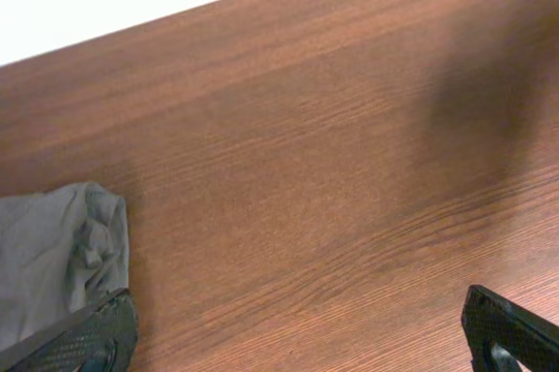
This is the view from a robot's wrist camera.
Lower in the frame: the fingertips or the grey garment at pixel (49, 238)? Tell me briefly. The fingertips are lower in the frame.
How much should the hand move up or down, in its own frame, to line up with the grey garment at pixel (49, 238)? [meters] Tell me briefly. Go 0.099 m down.
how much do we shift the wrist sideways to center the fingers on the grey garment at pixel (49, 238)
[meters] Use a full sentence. Relative to the jaws, the side-to-side position of the grey garment at pixel (49, 238) is 0.224 m to the left.
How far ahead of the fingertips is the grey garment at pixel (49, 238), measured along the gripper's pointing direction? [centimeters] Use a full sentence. Measured along the approach axis, the fingertips are short of the grey garment at pixel (49, 238) by 17.3 cm.
